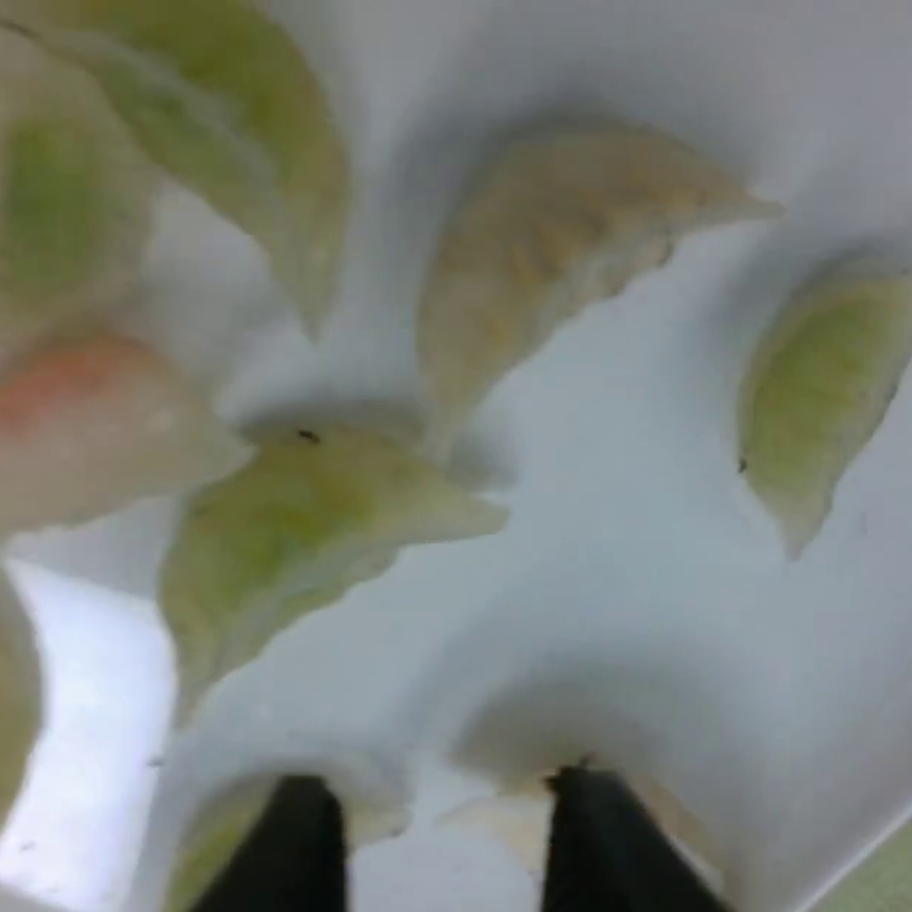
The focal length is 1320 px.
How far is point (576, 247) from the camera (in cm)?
17.7
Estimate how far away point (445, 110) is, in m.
0.182
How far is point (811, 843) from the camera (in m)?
0.231
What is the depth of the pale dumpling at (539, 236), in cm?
19.4
